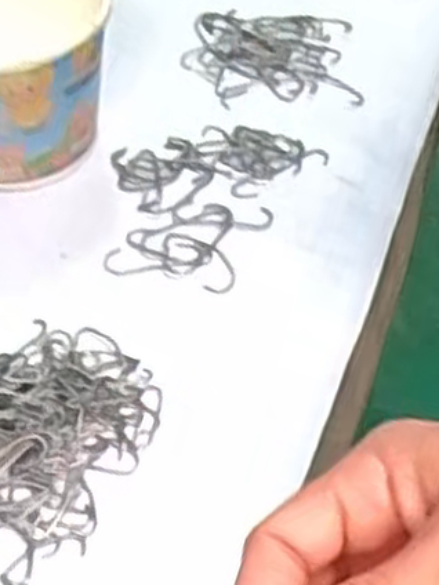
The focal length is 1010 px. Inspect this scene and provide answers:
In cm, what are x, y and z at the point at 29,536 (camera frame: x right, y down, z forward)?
(-6.9, 8.8, 35.9)

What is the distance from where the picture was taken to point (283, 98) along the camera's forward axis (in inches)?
20.37

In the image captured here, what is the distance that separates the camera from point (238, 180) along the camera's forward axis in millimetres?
479

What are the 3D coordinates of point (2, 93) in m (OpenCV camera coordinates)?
(-0.087, -0.078, 0.421)

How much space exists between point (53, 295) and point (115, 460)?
82mm

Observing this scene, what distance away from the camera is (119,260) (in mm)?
446

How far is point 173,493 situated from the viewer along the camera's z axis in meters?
0.377

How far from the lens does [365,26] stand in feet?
1.815

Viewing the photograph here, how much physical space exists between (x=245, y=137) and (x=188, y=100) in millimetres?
40

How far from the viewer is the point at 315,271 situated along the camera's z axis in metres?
0.446

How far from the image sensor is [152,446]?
1.275ft

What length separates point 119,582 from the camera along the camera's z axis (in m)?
0.348

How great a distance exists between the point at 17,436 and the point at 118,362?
5.3 cm

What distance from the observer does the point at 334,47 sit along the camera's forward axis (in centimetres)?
54.2

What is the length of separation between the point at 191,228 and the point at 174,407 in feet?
0.305

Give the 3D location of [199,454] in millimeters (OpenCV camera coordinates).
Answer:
(-8, 63, 389)

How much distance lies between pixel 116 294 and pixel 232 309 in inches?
1.95

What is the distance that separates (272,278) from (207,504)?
0.112 metres
